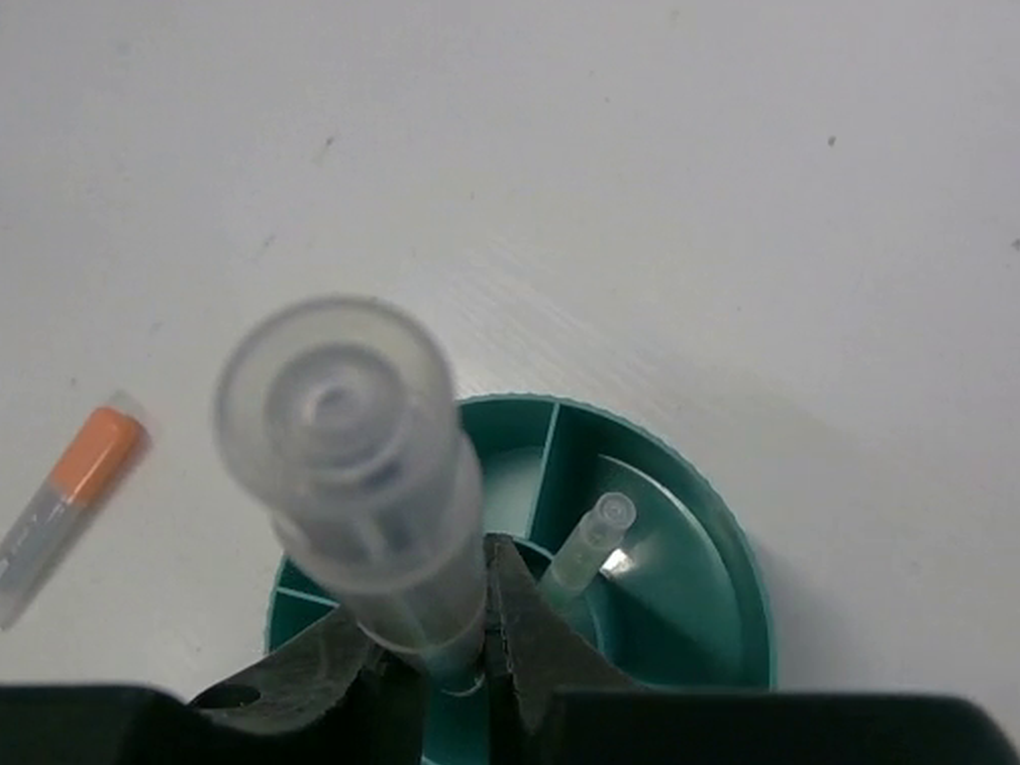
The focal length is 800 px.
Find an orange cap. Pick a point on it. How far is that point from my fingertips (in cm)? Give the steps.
Where the fingertips would meet: pixel (456, 554), depth ≈ 14.9 cm
Orange cap: pixel (110, 436), depth ≈ 36.0 cm
Ahead = object depth - fingertip depth = 36.0 - 14.9 = 21.1 cm
Right of the fingertips ≈ -16.7 cm
Down from the fingertips ≈ -2.6 cm
Distance = √(ahead² + right² + down²) = √(21.1² + (-16.7)² + (-2.6)²) = 27.0 cm
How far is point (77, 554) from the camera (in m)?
0.371
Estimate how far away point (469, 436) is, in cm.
25.4
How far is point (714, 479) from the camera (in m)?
0.309
